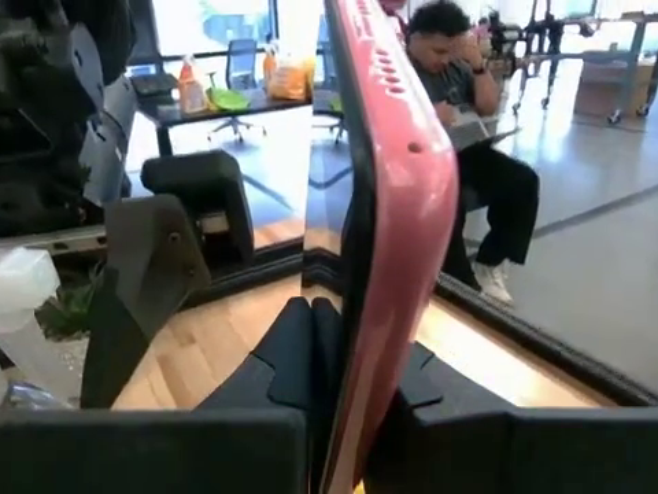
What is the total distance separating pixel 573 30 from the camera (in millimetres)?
3806

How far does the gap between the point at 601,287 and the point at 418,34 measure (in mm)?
1386

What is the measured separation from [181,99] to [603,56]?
3.65 m

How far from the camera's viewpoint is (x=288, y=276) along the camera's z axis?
24.49 inches

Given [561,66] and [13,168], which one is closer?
[13,168]

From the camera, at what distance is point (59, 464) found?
3.4 cm

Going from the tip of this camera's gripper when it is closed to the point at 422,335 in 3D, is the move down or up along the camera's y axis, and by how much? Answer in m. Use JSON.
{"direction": "down", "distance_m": 0.078}

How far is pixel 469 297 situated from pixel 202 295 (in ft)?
1.06

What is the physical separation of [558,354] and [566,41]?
13.851 feet

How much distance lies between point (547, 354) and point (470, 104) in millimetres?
1752

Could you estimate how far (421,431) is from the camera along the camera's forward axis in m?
0.05

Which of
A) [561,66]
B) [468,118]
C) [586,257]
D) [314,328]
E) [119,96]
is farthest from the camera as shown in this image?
[561,66]

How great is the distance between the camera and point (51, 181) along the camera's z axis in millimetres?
179

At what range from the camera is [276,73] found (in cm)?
217.6

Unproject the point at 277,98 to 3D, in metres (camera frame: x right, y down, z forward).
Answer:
(-0.265, -0.756, 2.263)

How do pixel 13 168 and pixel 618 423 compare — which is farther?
pixel 13 168

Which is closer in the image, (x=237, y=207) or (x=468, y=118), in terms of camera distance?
(x=237, y=207)

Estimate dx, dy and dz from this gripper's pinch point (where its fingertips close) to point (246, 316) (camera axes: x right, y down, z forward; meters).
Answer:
(-0.103, 0.065, 0.428)

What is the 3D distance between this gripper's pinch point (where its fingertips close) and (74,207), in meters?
0.14

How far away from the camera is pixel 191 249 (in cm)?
18.4

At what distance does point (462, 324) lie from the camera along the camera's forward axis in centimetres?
51.5

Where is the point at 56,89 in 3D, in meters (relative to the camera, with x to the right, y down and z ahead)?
(-0.105, -0.061, 0.164)

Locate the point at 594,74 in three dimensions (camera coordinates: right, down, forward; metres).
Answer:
(2.257, -1.470, 3.974)

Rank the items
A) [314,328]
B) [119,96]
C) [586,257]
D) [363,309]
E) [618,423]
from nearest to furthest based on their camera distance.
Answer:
[618,423], [363,309], [314,328], [119,96], [586,257]

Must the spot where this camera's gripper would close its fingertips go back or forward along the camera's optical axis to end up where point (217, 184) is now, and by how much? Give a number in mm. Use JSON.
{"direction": "forward", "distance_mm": 71}

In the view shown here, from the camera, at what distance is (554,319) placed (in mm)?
1917

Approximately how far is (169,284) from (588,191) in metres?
3.50
